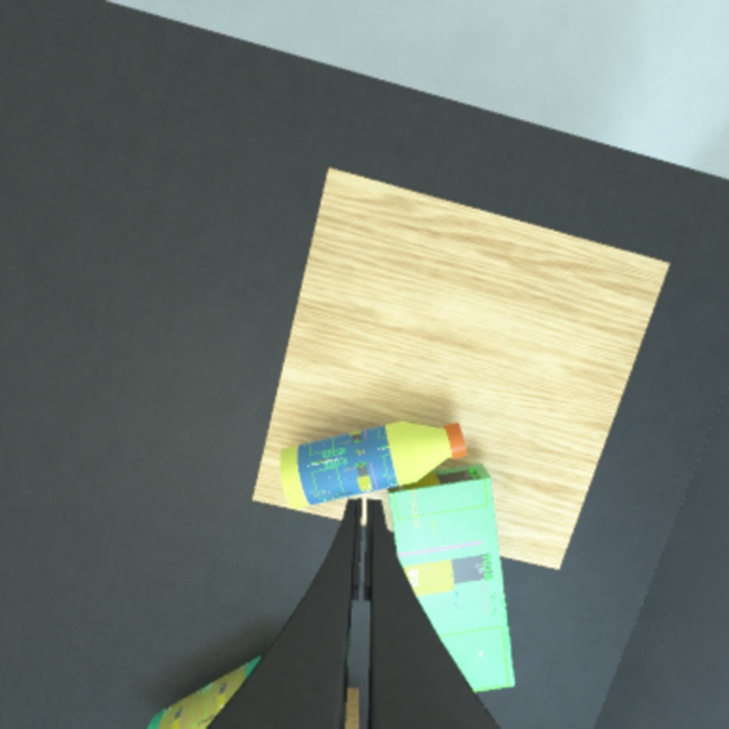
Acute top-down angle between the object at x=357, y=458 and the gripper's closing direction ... 15°
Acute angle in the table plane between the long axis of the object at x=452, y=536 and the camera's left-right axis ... 81°
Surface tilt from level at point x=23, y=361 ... 0°
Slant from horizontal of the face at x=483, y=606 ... 0°
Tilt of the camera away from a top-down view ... 10°
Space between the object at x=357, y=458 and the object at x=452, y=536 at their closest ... 0.2 inches
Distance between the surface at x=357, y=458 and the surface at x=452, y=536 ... 4.7 inches
